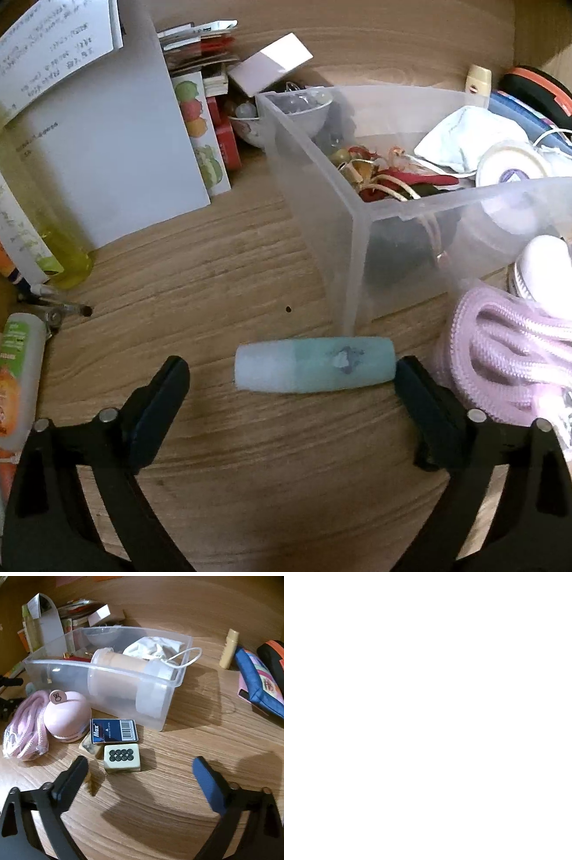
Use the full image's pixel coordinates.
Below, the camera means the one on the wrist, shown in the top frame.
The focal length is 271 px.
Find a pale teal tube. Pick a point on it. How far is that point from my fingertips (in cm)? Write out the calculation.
Where the fingertips would meet: at (290, 355), depth ≈ 13.1 cm
Pale teal tube: at (314, 365), depth ≈ 10.9 cm
Ahead = object depth − fingertip depth = 10.9 − 13.1 = -2.2 cm
Right of the fingertips ≈ 1.0 cm
Down from the fingertips ≈ -0.1 cm
Straight-line distance = √(ahead² + right² + down²) = √((-2.2)² + 1.0² + (-0.1)²) = 2.4 cm
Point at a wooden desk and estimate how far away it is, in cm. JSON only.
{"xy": [226, 273], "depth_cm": 16.4}
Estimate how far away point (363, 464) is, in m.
0.092
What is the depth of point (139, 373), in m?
0.128
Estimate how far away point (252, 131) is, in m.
0.213
